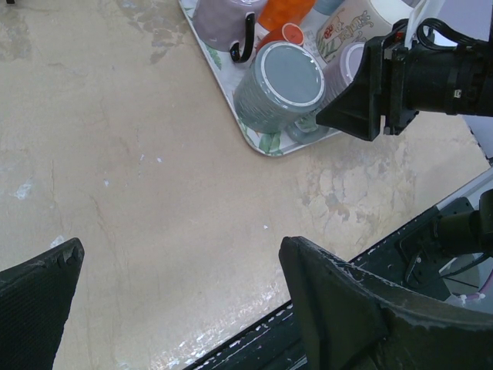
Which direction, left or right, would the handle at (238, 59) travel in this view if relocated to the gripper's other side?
Left.
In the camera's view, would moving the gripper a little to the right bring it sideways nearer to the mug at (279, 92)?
Yes.
